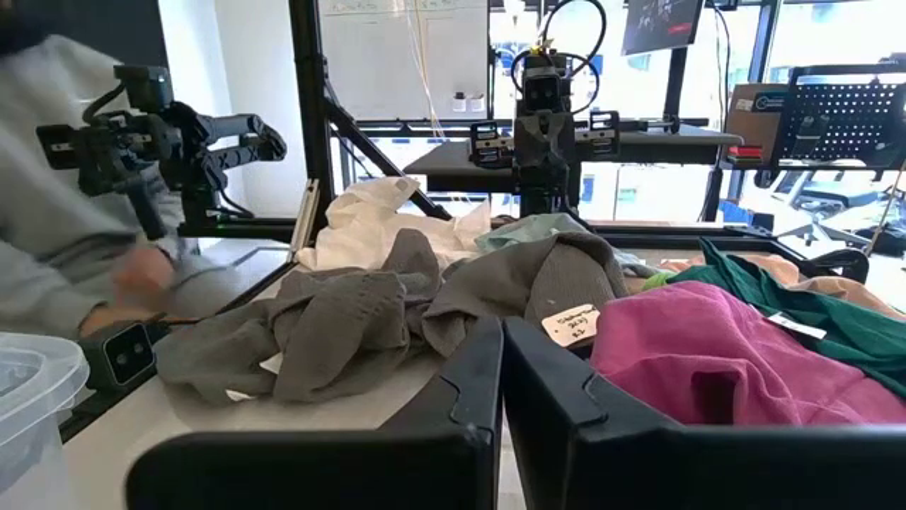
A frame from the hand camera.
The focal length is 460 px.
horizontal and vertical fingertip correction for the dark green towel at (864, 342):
28.5 cm right, then 12.0 cm down
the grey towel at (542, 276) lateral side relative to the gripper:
right
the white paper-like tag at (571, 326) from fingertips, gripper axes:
8.3 cm right, then 13.7 cm down, then 25.1 cm forward
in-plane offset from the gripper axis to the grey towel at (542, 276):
6.7 cm right, then 11.4 cm down
